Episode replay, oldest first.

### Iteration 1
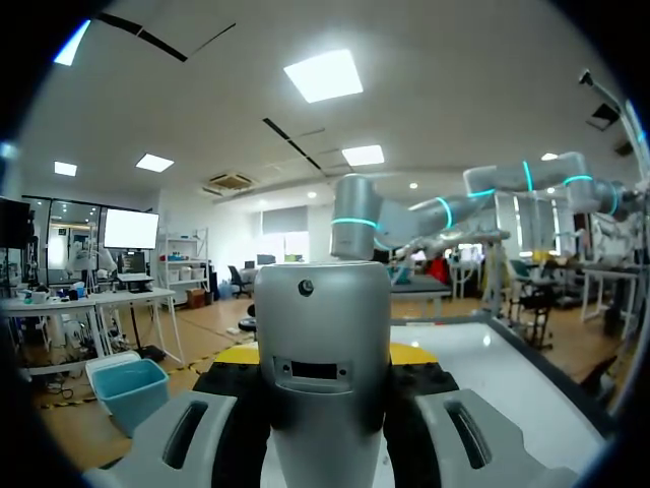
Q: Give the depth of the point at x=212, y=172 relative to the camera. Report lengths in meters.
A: 3.37 m
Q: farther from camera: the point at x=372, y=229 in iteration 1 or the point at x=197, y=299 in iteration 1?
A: the point at x=197, y=299 in iteration 1
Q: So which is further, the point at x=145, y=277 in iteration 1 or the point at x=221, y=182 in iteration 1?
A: the point at x=221, y=182 in iteration 1

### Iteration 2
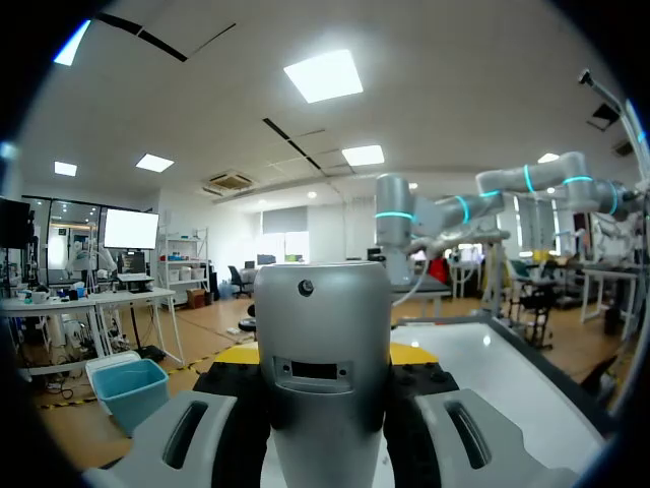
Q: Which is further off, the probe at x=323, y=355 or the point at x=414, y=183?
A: the point at x=414, y=183

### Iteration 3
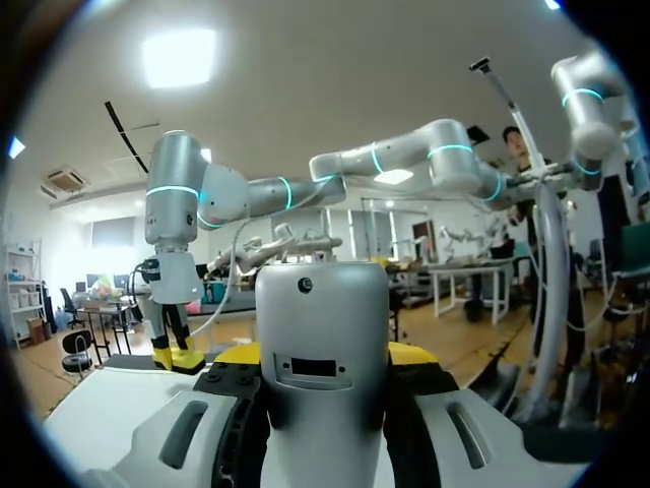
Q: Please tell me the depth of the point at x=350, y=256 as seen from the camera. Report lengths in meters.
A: 4.98 m

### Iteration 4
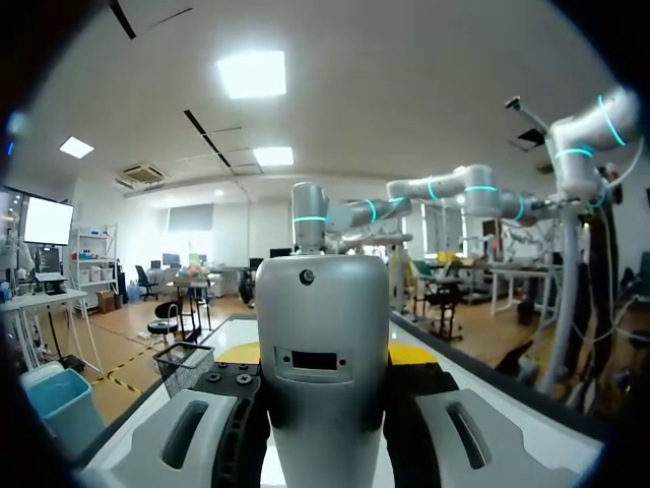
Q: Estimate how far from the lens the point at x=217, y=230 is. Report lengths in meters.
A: 4.77 m
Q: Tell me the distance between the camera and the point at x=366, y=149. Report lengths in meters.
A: 3.08 m

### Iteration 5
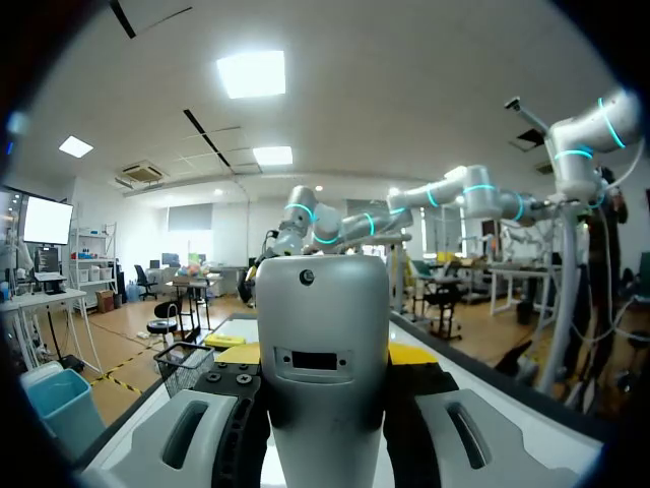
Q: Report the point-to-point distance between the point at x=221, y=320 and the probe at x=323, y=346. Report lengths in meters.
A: 3.48 m
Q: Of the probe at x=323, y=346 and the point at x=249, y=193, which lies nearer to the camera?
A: the probe at x=323, y=346
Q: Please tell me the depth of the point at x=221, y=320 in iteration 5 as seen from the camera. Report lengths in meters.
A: 2.93 m
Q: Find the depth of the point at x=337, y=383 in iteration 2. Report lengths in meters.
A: 0.07 m
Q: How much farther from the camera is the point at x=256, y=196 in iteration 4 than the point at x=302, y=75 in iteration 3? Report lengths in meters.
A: 3.46 m
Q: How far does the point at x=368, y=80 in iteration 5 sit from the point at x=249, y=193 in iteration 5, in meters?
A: 3.79 m
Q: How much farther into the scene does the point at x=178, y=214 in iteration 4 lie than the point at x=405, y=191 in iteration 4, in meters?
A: 3.69 m
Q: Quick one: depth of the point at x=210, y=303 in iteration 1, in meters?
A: 4.10 m
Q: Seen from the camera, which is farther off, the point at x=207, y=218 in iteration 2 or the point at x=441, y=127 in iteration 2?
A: the point at x=207, y=218 in iteration 2
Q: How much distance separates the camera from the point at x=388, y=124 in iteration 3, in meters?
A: 2.30 m
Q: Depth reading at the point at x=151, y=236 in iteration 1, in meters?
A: 1.57 m
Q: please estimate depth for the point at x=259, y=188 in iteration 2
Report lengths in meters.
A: 4.57 m
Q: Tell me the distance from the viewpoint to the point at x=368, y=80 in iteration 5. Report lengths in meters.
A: 1.56 m
